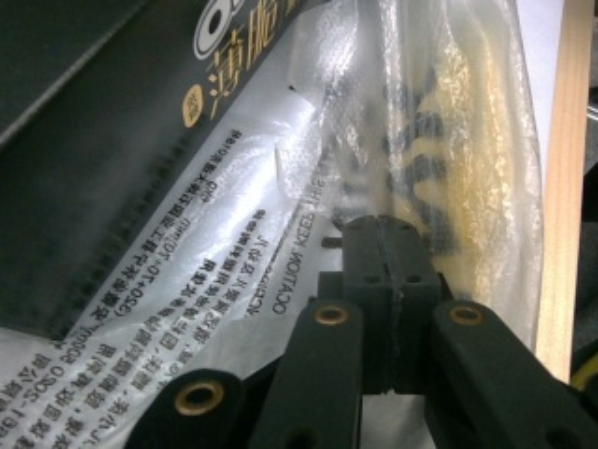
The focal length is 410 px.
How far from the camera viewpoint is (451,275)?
0.092 metres

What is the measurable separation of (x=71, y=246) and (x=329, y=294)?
0.169 feet

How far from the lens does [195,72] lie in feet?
0.314

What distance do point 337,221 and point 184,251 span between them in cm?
4.0

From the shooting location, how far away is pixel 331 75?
122 mm

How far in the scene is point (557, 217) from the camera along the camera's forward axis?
14.9cm

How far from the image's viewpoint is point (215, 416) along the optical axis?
2.12 inches

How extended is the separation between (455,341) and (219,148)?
0.281 feet

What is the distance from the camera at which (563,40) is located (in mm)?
176

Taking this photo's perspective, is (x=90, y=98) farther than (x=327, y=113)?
No

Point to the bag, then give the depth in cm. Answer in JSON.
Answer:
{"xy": [445, 141], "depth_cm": 10.2}

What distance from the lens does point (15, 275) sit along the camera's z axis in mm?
73

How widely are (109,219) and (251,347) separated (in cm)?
4.4

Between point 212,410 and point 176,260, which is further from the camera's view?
point 176,260

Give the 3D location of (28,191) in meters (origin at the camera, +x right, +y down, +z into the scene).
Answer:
(-0.041, -0.005, 0.065)

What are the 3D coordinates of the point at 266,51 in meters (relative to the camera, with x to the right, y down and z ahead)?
(-0.010, -0.056, 0.132)

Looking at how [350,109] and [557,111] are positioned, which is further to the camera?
[557,111]

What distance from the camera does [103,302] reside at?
10.1 centimetres
